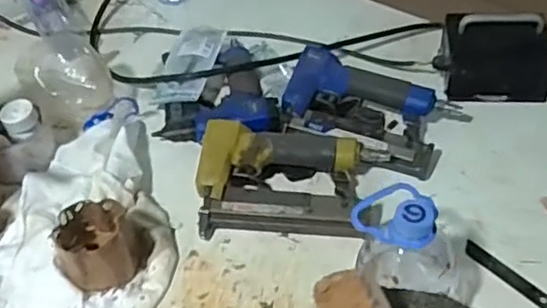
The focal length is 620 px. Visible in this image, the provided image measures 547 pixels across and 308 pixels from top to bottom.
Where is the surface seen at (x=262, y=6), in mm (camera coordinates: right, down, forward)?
(-18, -249, 1065)

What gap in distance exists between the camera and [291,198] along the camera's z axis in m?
0.654

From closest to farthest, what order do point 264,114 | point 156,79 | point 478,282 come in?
1. point 478,282
2. point 264,114
3. point 156,79

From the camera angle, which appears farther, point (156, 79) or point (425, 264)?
point (156, 79)

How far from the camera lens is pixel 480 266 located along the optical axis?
601 millimetres

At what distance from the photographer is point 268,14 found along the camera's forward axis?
1.057 meters

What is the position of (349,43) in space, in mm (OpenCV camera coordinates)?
(109, -157, 897)

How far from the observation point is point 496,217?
0.652 m

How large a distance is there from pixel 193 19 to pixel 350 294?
2.613 feet

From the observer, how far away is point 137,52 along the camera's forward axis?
922mm

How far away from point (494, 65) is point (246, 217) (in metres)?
0.384

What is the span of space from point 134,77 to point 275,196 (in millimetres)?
326

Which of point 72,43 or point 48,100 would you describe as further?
point 72,43

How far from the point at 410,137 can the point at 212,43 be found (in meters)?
0.301

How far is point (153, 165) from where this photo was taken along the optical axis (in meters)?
0.742

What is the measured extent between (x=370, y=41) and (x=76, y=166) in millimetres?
444

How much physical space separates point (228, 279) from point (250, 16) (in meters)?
0.560

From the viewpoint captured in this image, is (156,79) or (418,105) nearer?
(418,105)

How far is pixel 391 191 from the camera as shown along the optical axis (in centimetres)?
55.1

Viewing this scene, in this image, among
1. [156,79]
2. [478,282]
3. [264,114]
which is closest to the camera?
[478,282]

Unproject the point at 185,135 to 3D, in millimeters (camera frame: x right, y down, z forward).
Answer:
(-106, -22, 760)

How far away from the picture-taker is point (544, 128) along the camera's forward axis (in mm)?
762

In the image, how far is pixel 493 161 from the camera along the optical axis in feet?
2.358
